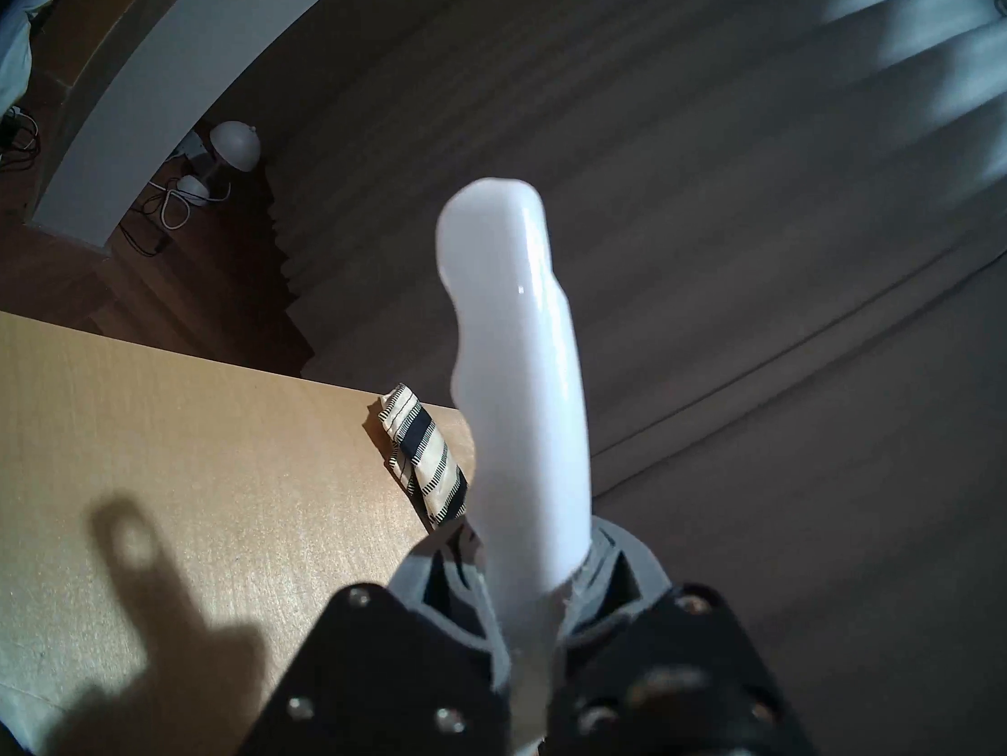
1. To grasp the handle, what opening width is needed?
0.025 m
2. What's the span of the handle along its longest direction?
0.087 m
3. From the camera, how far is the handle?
0.086 m
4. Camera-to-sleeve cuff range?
0.290 m
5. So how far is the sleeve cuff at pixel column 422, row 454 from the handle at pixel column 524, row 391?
0.222 m
